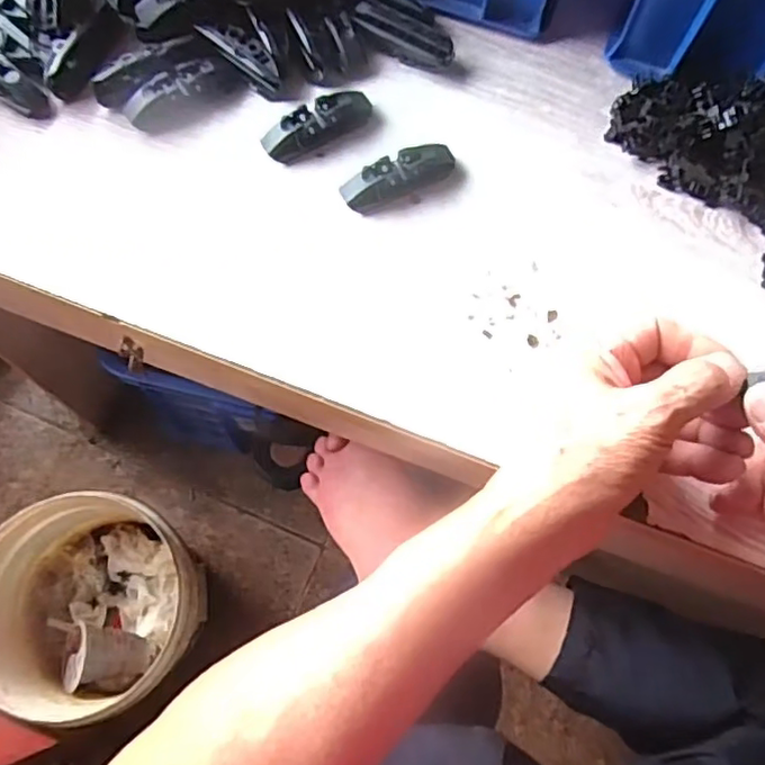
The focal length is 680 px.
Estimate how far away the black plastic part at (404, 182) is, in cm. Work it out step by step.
Opposite edges: (342, 199), (451, 152)
Actual size: about 7.1 cm
Size in pixels = sqrt((451 - 342)^2 + (199 - 152)^2) = 119 px
Distance = focal length * actual size / size in pixels = 680 * 7.1 / 119 = 40.6 cm
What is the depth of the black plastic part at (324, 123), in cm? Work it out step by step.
Opposite edges: (264, 150), (367, 97)
Actual size: about 7.0 cm
Size in pixels = sqrt((367 - 264)^2 + (150 - 97)^2) = 116 px
Distance = focal length * actual size / size in pixels = 680 * 7.0 / 116 = 41.0 cm
